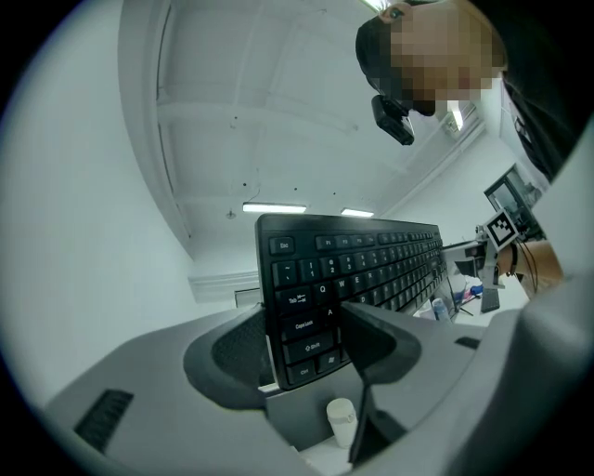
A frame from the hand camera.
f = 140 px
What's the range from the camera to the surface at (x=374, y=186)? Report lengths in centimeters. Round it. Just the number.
354
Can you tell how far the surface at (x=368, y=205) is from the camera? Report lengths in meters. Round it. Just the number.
4.35
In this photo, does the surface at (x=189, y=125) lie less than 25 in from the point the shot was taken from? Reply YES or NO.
NO
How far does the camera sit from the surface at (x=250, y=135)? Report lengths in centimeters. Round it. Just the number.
178
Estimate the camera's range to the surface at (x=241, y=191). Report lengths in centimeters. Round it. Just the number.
262
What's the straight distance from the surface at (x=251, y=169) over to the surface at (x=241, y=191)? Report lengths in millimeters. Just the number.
511
